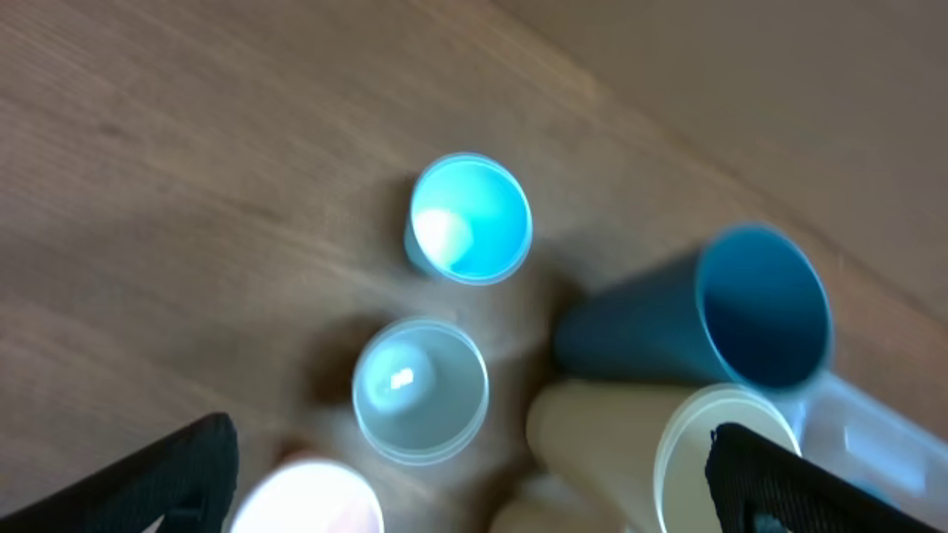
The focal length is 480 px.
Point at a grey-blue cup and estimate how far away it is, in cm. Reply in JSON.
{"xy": [719, 319], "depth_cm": 31.6}
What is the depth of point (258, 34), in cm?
35.2
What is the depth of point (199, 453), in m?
0.083
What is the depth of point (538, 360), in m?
0.385
